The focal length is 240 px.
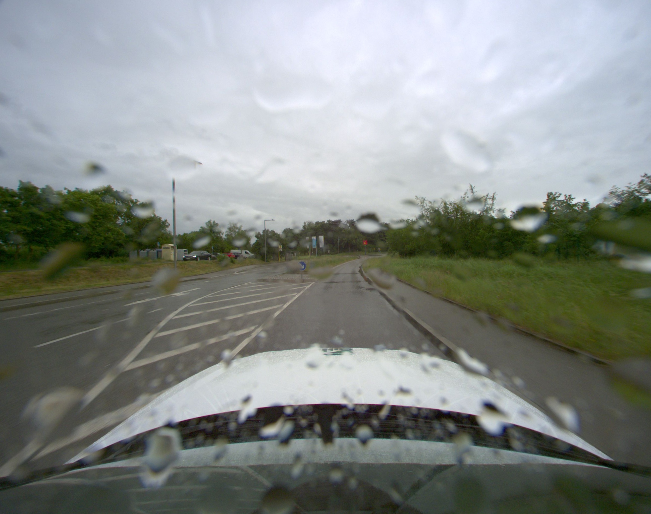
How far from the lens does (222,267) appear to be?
91.1 ft

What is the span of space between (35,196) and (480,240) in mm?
33889

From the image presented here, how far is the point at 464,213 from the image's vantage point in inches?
933

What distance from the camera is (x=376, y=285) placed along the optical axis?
11920mm

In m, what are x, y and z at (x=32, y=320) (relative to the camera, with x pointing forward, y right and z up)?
(5.99, -7.32, -1.58)

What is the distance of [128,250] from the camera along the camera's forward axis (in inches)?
1304

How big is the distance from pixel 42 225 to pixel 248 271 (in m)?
14.9

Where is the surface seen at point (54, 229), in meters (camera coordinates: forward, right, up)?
(17.41, -19.70, 1.81)

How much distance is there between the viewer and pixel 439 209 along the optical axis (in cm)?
2800

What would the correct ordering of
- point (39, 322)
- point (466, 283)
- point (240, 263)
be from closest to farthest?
point (39, 322)
point (466, 283)
point (240, 263)

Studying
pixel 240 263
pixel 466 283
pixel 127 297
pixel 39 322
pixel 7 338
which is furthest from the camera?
pixel 240 263

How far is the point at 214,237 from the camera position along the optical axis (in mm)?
44884

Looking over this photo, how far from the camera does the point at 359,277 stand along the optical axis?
58.7 ft

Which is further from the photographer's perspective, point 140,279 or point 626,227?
point 140,279

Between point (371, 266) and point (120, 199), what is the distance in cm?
3588

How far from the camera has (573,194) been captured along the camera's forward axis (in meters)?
25.2

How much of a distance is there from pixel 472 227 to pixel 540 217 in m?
7.21

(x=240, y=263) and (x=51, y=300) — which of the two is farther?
(x=240, y=263)

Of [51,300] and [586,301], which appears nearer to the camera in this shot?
[586,301]

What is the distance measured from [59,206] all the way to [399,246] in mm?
40175

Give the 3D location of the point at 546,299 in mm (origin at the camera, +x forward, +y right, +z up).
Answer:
(4958, 4416, -875)

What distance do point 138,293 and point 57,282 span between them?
4.44 meters

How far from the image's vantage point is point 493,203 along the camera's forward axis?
23419 millimetres
